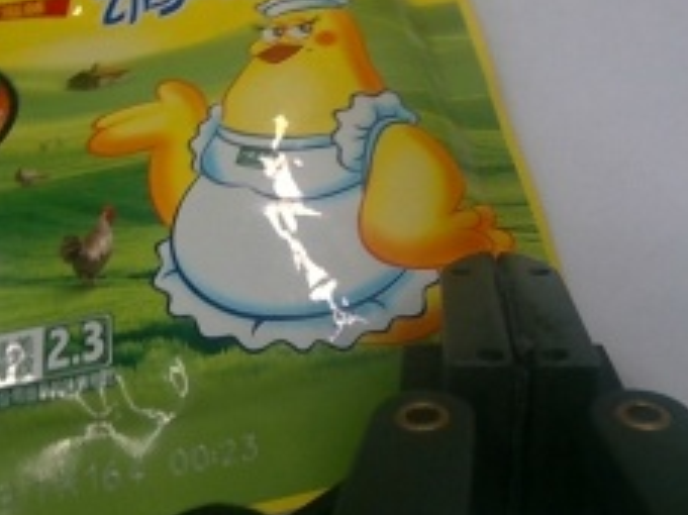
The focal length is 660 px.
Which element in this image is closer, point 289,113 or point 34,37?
point 289,113

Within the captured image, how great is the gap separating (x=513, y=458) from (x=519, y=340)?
0.046 feet

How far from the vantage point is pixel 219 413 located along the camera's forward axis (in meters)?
0.098

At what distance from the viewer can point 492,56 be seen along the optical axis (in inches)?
5.95

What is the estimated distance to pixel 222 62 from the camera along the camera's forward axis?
144mm

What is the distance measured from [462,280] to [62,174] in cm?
7.8

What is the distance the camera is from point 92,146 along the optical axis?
133mm

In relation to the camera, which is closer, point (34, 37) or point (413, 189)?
point (413, 189)

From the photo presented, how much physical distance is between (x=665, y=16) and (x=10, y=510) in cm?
16.6

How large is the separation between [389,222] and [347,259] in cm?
1.0

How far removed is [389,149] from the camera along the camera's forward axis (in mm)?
123

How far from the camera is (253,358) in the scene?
0.100 metres

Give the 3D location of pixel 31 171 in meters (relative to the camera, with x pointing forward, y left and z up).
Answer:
(0.129, 0.056, 0.016)

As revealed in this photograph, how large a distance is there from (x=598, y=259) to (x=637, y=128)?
35mm

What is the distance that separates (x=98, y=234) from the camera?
118 mm

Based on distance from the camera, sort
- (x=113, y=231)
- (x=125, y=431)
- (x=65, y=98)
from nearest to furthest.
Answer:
(x=125, y=431) → (x=113, y=231) → (x=65, y=98)

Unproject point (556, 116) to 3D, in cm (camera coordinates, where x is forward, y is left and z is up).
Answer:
(14.3, -4.8, 3.2)

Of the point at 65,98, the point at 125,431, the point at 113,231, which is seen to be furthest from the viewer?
the point at 65,98

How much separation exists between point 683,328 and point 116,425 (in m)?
0.098

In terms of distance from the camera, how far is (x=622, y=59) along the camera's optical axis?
5.85 inches

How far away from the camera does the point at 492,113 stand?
0.136 meters

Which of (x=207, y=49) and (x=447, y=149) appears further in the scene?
(x=207, y=49)

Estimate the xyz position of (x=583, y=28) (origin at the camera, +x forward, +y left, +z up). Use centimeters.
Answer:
(15.4, -5.8, 5.6)
